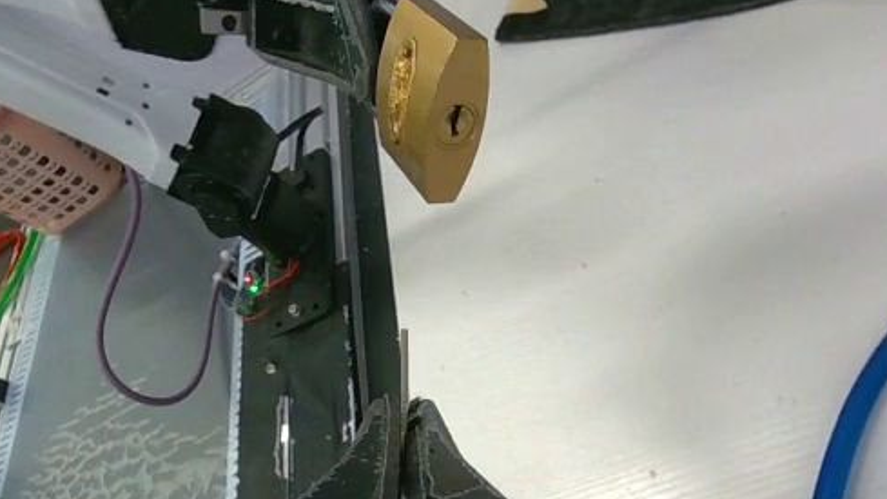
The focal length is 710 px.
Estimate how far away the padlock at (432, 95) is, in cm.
19.3
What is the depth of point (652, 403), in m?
0.405
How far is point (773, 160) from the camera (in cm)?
43.0
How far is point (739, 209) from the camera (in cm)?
42.9
